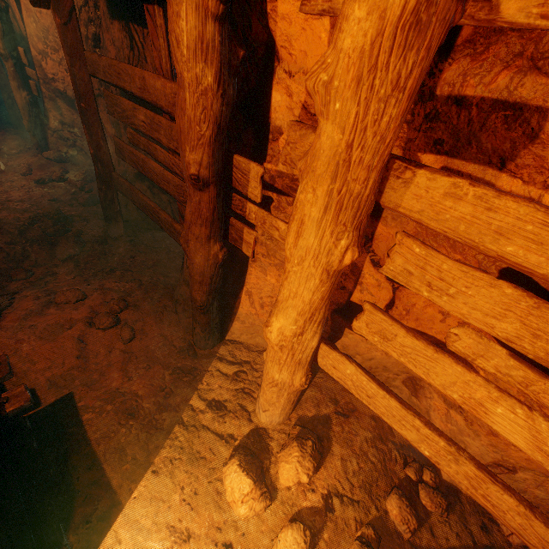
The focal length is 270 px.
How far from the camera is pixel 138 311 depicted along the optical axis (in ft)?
10.9

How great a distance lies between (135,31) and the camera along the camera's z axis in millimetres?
2924

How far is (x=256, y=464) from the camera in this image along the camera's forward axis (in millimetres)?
2191

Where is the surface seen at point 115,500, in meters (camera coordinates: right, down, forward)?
(-1.13, 1.60, 1.95)

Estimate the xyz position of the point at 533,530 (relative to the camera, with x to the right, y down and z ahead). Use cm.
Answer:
(134, 132, 142)

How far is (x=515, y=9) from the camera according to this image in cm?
85

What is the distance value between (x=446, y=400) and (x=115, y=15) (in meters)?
5.18

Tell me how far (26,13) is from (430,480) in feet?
28.9

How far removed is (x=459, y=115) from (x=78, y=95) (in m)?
3.93

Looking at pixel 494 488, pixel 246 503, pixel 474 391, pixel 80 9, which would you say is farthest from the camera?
pixel 80 9

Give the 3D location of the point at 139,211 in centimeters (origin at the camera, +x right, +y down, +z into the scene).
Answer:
(-225, -105, 457)

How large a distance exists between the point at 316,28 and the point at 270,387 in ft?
7.78

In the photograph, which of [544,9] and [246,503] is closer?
[544,9]

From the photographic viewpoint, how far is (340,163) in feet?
3.59

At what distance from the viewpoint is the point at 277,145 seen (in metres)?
2.11

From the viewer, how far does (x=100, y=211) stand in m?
5.03

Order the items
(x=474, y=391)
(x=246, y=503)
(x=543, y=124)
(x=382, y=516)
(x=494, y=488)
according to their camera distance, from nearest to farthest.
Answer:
1. (x=543, y=124)
2. (x=474, y=391)
3. (x=494, y=488)
4. (x=246, y=503)
5. (x=382, y=516)

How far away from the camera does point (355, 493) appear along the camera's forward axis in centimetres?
223

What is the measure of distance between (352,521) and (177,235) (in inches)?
120

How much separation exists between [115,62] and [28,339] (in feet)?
9.32

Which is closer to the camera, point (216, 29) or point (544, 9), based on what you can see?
point (544, 9)

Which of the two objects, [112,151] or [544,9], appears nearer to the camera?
[544,9]

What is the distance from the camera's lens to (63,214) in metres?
4.50
